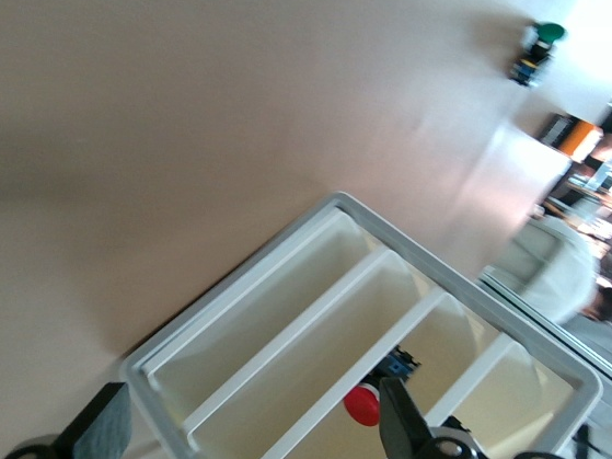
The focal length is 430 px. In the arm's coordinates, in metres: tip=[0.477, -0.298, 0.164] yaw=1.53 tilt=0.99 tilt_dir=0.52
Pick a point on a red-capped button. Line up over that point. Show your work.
Red-capped button: at (362, 405)
Spot straight below the gripper: (80, 164)
Error right in the picture ≈ 0.093 m
Error up in the picture ≈ -0.205 m
Picture right, in the arm's axes = (cos(yaw), sin(yaw)) = (cos(1.53), sin(1.53)) = (0.041, 0.999)
Picture up, in the arm's axes = (-sin(yaw), cos(yaw)) = (-0.999, 0.041)
Move = error right · picture right + error up · picture up = 0.093 · (0.041, 0.999) + (-0.205) · (-0.999, 0.041) = (0.209, 0.085) m
New position = tip + move = (0.477, -0.298) + (0.209, 0.085) = (0.686, -0.213) m
Distance to move = √(0.209² + 0.085²) = 0.226 m
Lined up to begin with (within 0.02 m)? 0.226 ≥ 0.02, so no
